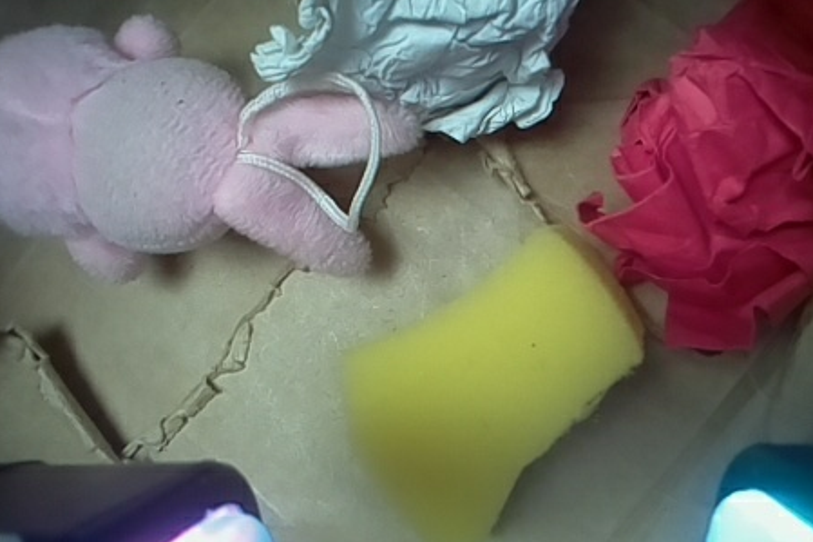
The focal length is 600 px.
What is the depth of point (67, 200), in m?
0.107
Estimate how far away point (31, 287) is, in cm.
14.3
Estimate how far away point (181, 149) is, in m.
0.101
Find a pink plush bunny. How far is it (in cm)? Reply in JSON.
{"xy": [143, 158], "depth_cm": 10.0}
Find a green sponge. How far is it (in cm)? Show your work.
Pixel: (487, 383)
Opposite edges: (379, 481), (623, 291)
Size in the image = sqrt((623 - 379)**2 + (481 - 291)**2) = 309 px
Actual size ~ 5.3 cm
Distance from the camera = focal length * actual size / size in the image = 600 * 5.3 / 309 = 10.3 cm
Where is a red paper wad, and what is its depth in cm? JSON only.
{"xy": [766, 183], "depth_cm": 9.5}
